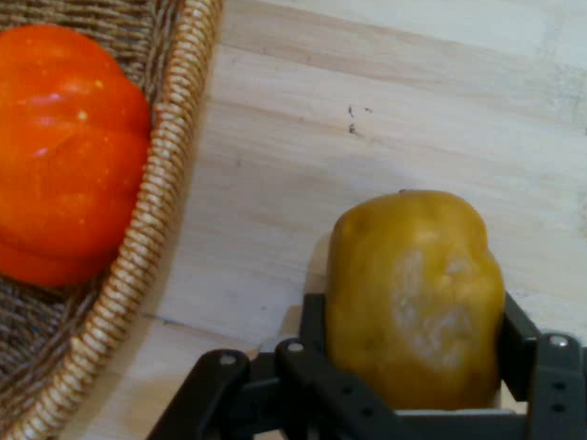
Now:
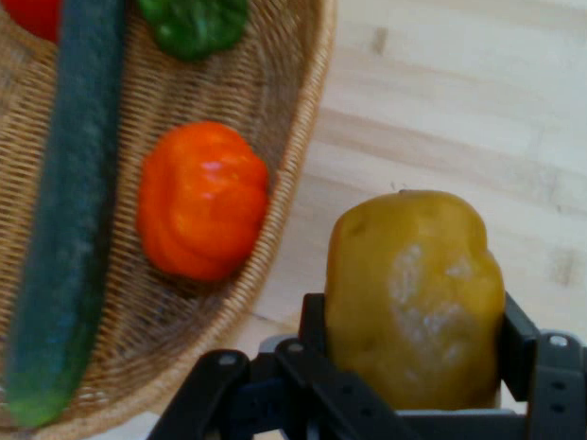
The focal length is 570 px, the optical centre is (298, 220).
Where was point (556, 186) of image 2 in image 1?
[583, 99]
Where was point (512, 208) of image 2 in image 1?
[524, 135]
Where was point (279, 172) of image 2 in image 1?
[160, 107]
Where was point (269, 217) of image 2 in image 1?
[146, 185]
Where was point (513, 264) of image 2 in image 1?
[528, 218]
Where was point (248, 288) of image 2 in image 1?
[115, 315]
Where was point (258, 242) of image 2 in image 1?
[130, 230]
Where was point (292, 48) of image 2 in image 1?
out of view
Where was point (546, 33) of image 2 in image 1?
out of view
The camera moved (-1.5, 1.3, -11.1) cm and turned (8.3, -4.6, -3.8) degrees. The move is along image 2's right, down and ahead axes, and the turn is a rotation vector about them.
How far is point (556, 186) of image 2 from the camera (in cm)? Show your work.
In image 1: (583, 99)
Lens distortion: small
With the camera's turn undone = (583, 99) rotated by (-8.3, 4.6, 3.8) degrees = (642, 201)
Disparity in x = 642 - 556 = 86 px
Pixels from centre = 642 - 298 = 344 px
Depth = (focal length * move right - pixels from centre * move ahead) / disparity = (570 * (-1.5) - 344 * (-11.1)) / 86 = (-855 - (-3818.4)) / 86 = 2963.4 / 86 = 34.5 cm
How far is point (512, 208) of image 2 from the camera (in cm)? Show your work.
In image 1: (524, 135)
Lens distortion: small
With the camera's turn undone = (524, 135) rotated by (-8.3, 4.6, 3.8) degrees = (579, 234)
Disparity in x = 579 - 512 = 67 px
Pixels from centre = 579 - 298 = 281 px
Depth = (focal length * move right - pixels from centre * move ahead) / disparity = (570 * (-1.5) - 281 * (-11.1)) / 67 = (-855 - (-3119.1)) / 67 = 2264.1 / 67 = 33.8 cm
